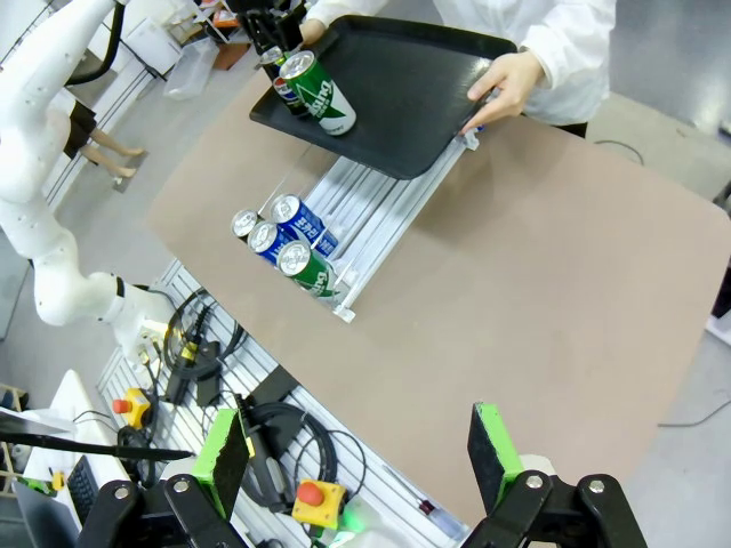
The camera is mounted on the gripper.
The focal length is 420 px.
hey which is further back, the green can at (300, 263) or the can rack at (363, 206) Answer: can rack
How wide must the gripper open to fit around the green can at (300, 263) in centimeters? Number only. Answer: 4.9
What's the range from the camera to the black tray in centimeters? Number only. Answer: 60.1
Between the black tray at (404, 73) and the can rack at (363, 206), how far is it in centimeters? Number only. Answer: 23.8
